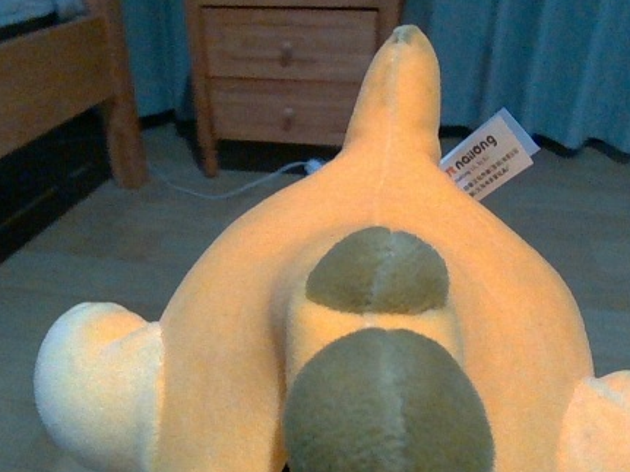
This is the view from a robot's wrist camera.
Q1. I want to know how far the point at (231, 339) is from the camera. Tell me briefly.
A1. Close to 0.4 feet.

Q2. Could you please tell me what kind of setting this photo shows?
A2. An indoor room, likely a bedroom.

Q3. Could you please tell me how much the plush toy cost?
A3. I'm sorry, but I can't tell the plush toy's price from this photo.

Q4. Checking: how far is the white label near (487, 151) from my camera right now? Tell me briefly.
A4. 0.7 feet from the camera.

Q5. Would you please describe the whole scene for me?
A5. A yellow-orange plush toy with two dark, fuzzy oval parts fills most of the foreground, and a white printed tag sticks out beside its pointed end. Behind it are a wooden piece of furniture with drawers, part of a wooden frame on the left and blue-green curtains. A thin white cable lies on the floor.

